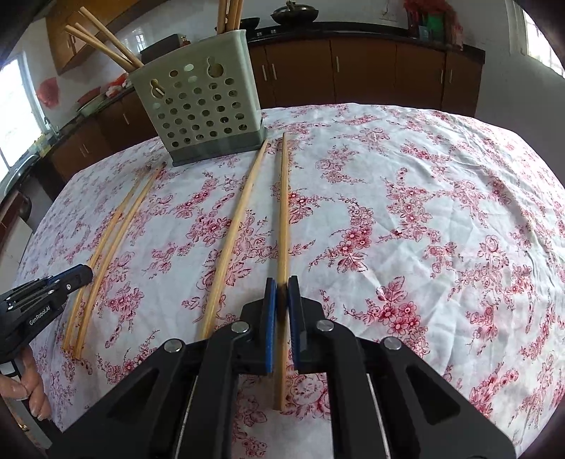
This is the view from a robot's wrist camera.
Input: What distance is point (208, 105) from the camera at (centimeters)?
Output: 19.8cm
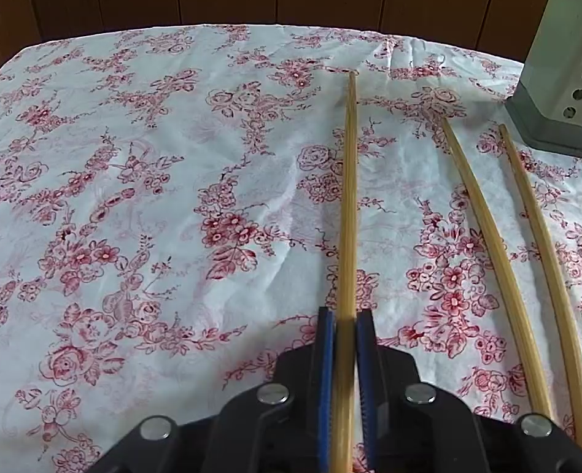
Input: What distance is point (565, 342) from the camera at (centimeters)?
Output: 11.8cm
